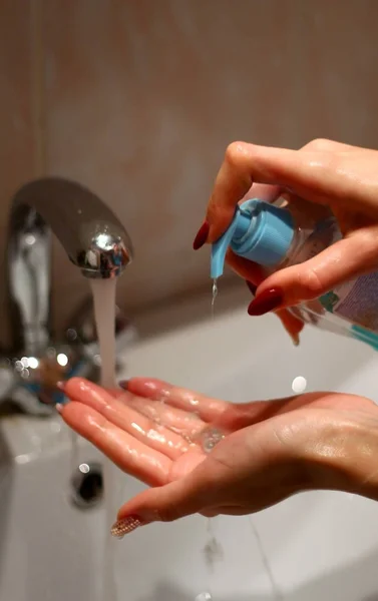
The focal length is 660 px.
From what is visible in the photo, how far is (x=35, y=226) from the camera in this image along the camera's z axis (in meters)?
0.48

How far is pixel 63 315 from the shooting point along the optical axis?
61cm

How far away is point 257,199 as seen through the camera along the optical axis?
0.36 m

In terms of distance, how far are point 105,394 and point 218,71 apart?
32 cm

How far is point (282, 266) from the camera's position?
376 millimetres

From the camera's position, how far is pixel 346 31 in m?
0.67

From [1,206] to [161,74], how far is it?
17 cm

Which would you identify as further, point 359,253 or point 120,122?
point 120,122

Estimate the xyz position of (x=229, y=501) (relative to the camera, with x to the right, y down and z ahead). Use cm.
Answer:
(2, 11, 36)

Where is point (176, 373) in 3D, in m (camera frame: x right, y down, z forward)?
(-0.01, 0.06, 0.59)

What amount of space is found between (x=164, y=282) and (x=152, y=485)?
0.98 ft

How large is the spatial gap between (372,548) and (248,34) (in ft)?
1.50

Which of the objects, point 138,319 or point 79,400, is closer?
point 79,400

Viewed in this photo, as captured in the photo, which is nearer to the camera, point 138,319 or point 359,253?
point 359,253

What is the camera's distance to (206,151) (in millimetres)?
633

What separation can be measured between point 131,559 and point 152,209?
31 centimetres

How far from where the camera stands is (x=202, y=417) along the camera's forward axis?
1.56 ft

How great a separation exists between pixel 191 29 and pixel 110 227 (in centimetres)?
25

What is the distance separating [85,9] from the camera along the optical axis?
1.63ft

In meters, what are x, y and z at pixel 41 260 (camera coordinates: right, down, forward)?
(-0.11, -0.03, 0.50)

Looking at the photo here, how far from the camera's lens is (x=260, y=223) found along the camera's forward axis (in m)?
0.35

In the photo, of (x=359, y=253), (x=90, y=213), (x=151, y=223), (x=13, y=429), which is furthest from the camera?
(x=151, y=223)

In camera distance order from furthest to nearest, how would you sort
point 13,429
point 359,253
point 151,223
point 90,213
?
point 151,223, point 13,429, point 90,213, point 359,253
